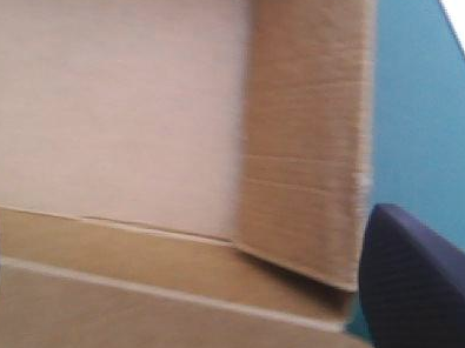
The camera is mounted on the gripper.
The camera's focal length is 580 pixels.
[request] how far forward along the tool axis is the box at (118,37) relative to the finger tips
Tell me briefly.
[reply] Close to 249 mm.
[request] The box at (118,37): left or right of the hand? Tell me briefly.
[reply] Left, I think.
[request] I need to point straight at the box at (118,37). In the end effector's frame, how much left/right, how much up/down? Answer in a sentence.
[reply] Move the gripper 36 mm left and 25 mm down.
